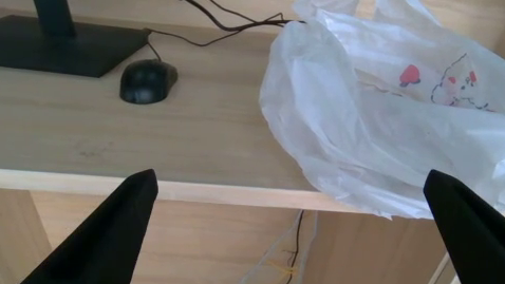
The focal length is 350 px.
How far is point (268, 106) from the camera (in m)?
0.288
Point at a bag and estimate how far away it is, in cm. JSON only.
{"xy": [393, 102], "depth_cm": 20.6}
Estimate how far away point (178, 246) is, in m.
0.934
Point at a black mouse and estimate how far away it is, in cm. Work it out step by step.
Position in the image: (149, 75)
Edges: (120, 81), (175, 81)
Size in the image = 175 - 120 = 55 px
Real size ≈ 5.9 cm
Distance = focal length * real size / size in the image = 350 * 5.9 / 55 = 37.5 cm
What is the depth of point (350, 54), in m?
0.441
